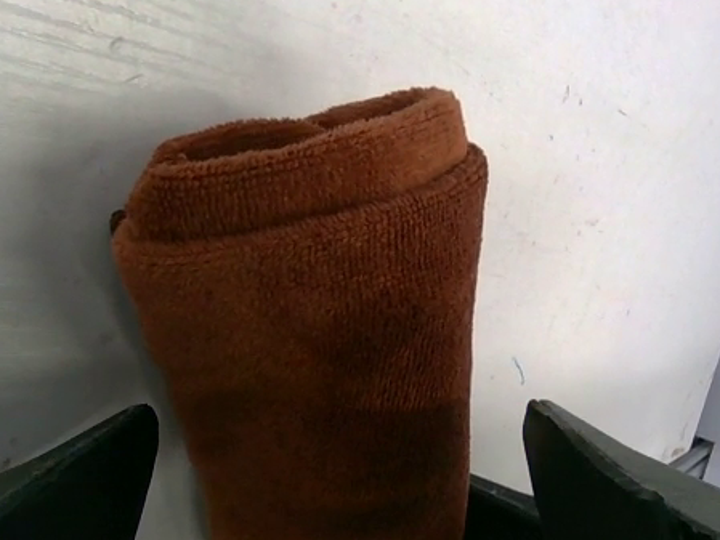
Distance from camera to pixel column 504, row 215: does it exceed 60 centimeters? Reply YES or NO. NO
